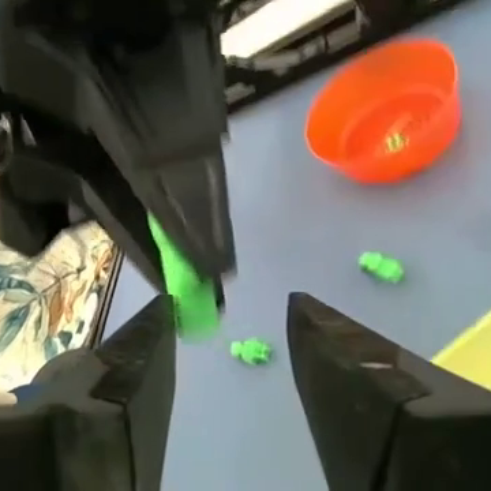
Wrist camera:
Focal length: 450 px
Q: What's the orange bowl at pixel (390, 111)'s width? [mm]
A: 120
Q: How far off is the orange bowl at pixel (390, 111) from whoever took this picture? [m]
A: 0.382
